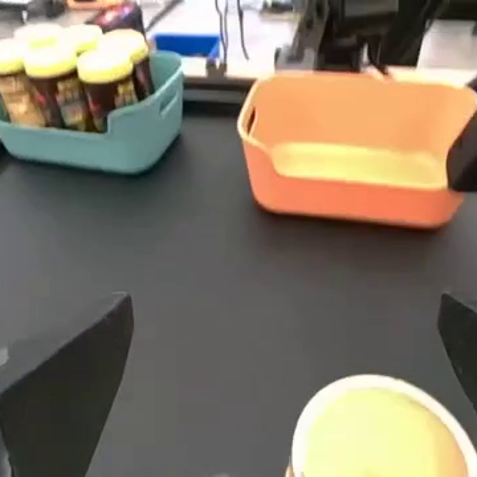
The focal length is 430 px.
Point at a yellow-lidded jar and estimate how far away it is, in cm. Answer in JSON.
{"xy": [105, 68], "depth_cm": 39.3}
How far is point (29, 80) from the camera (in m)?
0.418
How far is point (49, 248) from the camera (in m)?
0.376
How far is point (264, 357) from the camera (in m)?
0.292
